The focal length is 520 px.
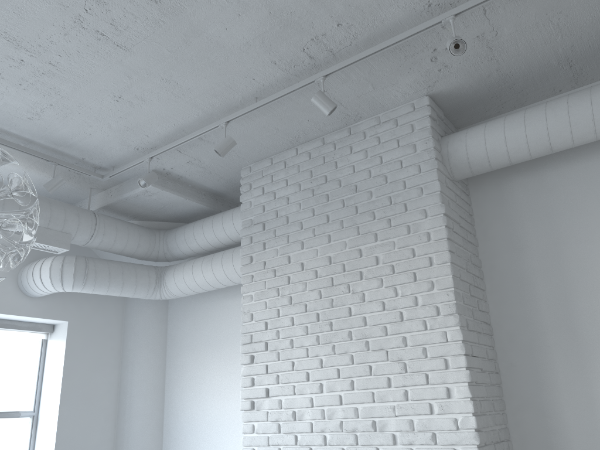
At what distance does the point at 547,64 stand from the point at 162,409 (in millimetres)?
4341

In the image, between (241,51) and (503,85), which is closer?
(241,51)

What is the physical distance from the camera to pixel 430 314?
3.03 metres

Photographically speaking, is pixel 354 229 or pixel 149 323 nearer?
pixel 354 229

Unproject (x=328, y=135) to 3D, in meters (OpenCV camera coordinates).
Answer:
(0.21, -0.66, 3.84)

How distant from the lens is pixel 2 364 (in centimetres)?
2317

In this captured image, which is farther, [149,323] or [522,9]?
[149,323]

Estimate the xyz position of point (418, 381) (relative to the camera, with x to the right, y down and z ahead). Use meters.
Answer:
(0.68, 0.89, 2.98)

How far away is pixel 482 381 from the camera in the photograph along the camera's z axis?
299 cm

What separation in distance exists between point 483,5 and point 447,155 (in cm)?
96

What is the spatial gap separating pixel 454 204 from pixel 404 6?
1280 mm

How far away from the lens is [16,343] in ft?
79.7

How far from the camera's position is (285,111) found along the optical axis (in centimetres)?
355

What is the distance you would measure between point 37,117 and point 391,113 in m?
2.39

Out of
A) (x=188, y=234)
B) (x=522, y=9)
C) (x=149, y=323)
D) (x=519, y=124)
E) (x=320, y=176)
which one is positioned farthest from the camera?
(x=149, y=323)

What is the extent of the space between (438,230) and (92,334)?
3.47m

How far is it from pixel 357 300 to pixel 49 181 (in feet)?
7.93

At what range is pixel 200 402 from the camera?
4743mm

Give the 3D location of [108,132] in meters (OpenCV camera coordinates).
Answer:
(-1.37, -0.66, 3.71)

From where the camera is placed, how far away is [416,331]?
3.07 meters

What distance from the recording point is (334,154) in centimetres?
376

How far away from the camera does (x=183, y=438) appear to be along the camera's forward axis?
15.6ft

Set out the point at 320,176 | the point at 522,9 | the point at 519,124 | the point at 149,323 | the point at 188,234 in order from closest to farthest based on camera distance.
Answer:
1. the point at 522,9
2. the point at 519,124
3. the point at 320,176
4. the point at 188,234
5. the point at 149,323
